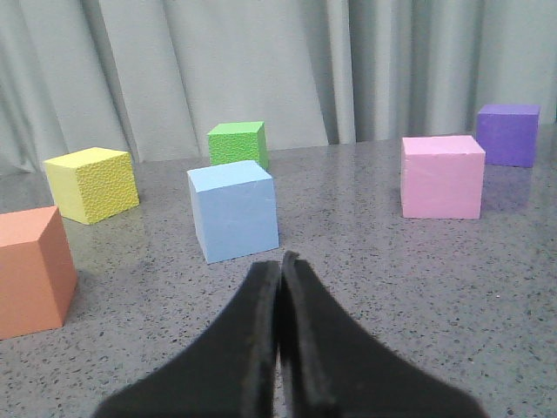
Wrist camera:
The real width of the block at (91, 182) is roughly 3.2 in.
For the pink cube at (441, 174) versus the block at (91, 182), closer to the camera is the pink cube.
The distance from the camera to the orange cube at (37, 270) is 10.1 in.
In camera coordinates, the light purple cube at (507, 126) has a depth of 18.8 in.
